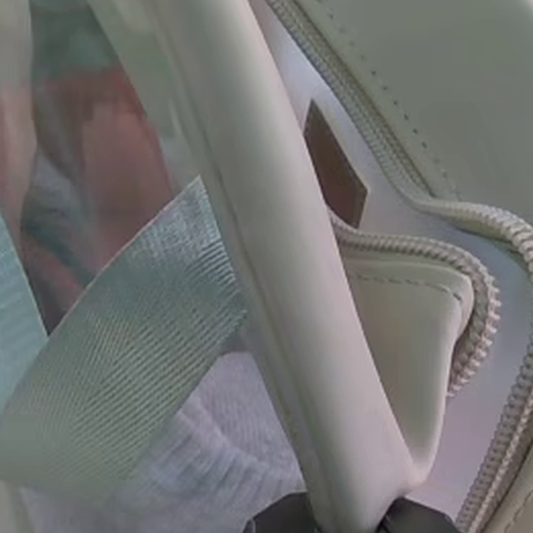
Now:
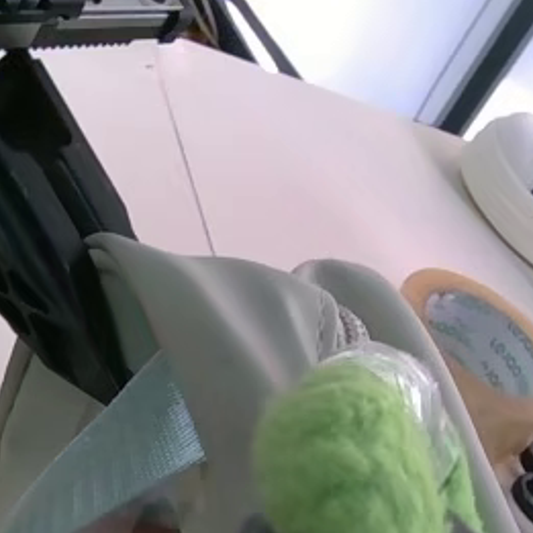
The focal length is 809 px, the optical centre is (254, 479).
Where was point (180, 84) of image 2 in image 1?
out of view
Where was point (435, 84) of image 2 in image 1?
out of view
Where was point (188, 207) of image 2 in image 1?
out of view
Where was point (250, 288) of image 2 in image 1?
out of view
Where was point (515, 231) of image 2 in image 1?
out of view
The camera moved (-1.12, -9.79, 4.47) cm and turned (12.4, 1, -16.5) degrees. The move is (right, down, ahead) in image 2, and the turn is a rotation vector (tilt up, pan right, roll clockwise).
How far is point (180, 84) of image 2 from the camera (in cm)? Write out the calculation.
Match in image 1: out of view, so can't triangulate
Depth by eye: about 51.2 cm
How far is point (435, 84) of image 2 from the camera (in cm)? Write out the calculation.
Match in image 1: out of view, so can't triangulate
Depth by eye: about 98.9 cm
